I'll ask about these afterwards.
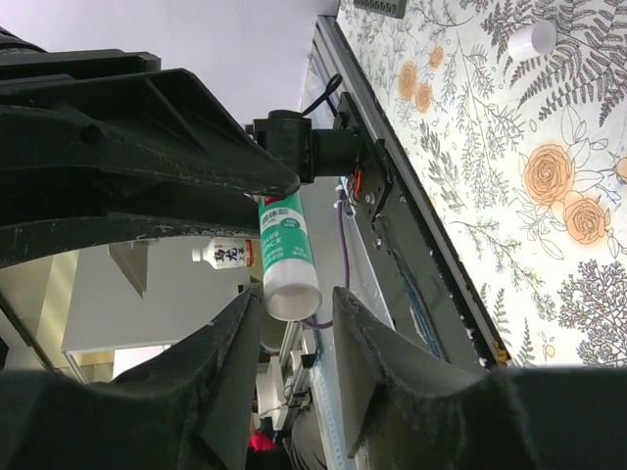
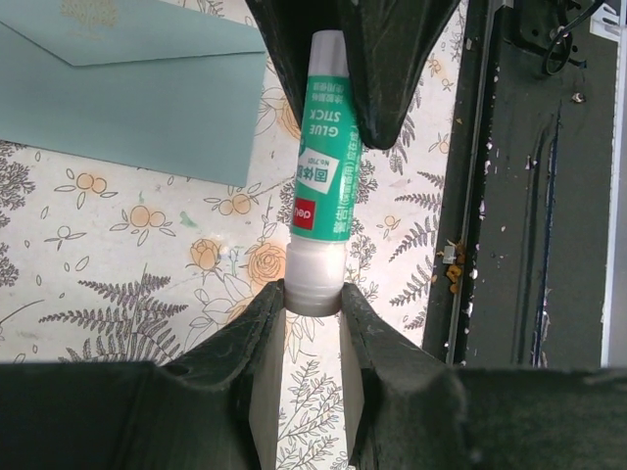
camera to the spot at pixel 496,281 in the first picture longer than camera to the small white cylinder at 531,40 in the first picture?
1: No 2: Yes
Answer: 2: Yes
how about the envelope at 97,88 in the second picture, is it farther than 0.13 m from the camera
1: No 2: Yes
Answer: 2: Yes
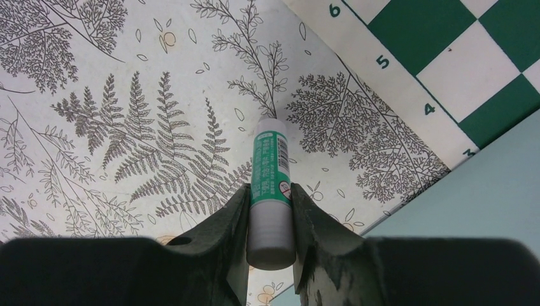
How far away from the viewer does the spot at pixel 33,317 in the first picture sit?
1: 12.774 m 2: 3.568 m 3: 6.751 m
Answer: 2: 3.568 m
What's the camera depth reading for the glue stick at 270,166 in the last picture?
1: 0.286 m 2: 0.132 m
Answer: 2: 0.132 m
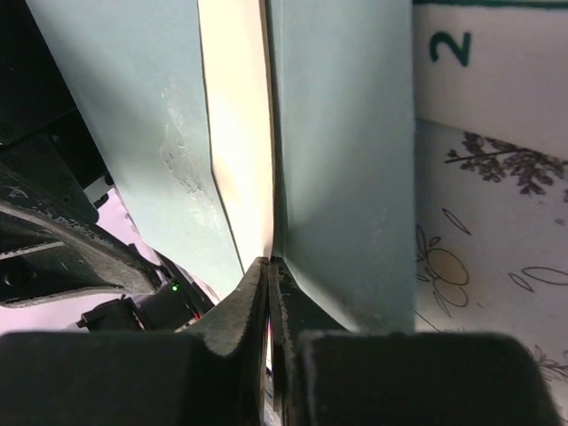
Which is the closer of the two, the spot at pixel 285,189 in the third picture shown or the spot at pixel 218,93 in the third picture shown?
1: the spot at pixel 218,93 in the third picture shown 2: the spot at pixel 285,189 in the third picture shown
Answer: 2: the spot at pixel 285,189 in the third picture shown
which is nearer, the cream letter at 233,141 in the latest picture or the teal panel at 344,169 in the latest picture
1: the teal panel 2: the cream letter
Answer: 1: the teal panel
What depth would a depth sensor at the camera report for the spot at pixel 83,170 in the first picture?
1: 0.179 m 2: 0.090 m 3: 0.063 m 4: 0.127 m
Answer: 1: 0.179 m
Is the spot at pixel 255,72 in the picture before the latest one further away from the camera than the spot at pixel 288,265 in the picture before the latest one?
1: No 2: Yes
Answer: 2: Yes
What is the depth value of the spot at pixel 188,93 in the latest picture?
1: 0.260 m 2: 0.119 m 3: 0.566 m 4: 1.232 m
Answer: 2: 0.119 m
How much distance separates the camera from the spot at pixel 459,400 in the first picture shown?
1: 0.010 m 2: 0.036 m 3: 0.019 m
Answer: 2: 0.036 m
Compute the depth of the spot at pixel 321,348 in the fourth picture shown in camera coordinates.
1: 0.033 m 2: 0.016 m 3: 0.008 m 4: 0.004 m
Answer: 1: 0.033 m
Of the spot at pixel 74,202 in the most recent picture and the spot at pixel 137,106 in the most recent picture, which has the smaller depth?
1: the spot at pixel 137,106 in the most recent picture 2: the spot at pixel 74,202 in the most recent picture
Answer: 1: the spot at pixel 137,106 in the most recent picture
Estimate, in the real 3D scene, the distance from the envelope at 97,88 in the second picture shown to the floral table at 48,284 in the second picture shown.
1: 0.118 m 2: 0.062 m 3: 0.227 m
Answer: 1: 0.118 m
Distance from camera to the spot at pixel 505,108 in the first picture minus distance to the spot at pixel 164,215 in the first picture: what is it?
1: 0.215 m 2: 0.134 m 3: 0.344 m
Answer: 2: 0.134 m
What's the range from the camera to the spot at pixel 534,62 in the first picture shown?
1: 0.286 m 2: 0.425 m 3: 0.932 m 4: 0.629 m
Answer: 1: 0.286 m
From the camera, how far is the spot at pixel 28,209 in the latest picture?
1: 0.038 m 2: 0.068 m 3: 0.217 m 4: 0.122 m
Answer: 4: 0.122 m
